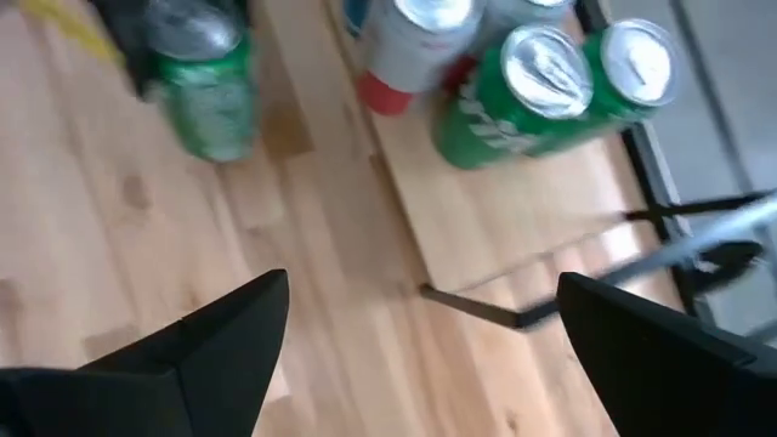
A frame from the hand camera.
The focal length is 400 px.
For the green Sprite can @ (x=198, y=38), what's the left/right correction for the gripper? Give it in millimetres. Digits only. Positive means right.
=> -118
After going 290 mm forward, am I still short of the green Sprite can @ (x=198, y=38)?
=> No.
In the gripper frame, what's the up/down move from the current aim to the green Sprite can @ (x=198, y=38)? Give it in millimetres. Digits only. Count up as positive.
=> 73
